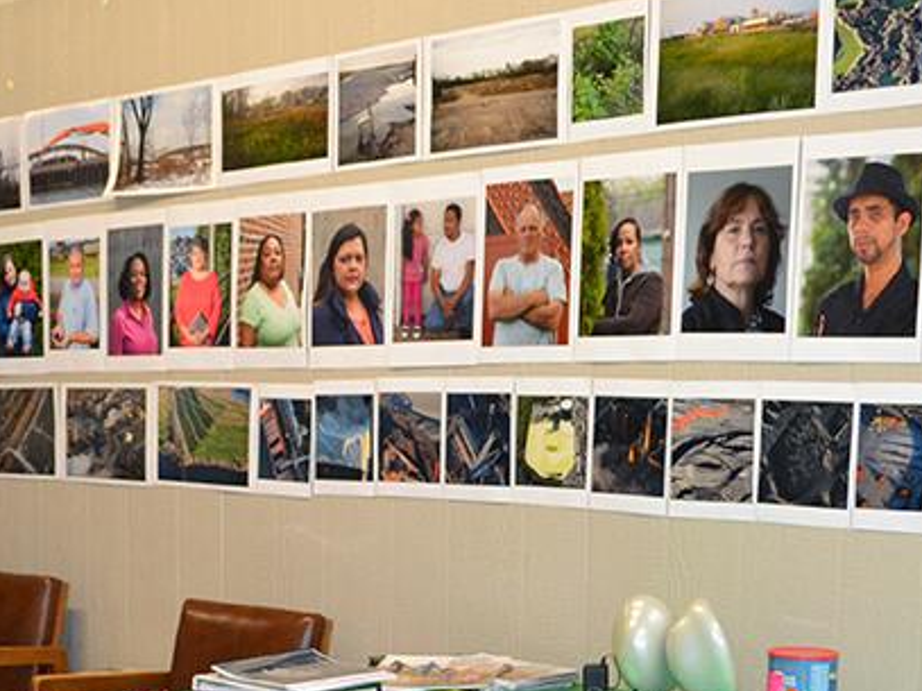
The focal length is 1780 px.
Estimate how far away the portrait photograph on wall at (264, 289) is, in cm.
483.2
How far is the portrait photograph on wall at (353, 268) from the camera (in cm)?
462.5
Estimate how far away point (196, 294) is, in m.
5.039
